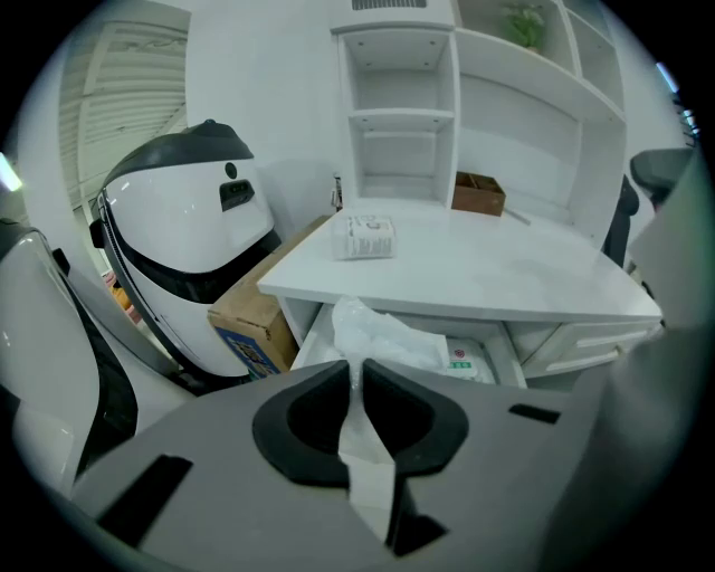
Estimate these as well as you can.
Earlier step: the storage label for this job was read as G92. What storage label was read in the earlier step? The storage label was read as G92.
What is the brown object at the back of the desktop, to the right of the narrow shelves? It is a small brown open-topped box.
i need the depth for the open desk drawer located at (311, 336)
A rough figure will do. 260 mm
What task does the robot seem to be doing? Handling a plastic bag at a drawer
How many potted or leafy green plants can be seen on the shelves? There is one green plant on the shelves.
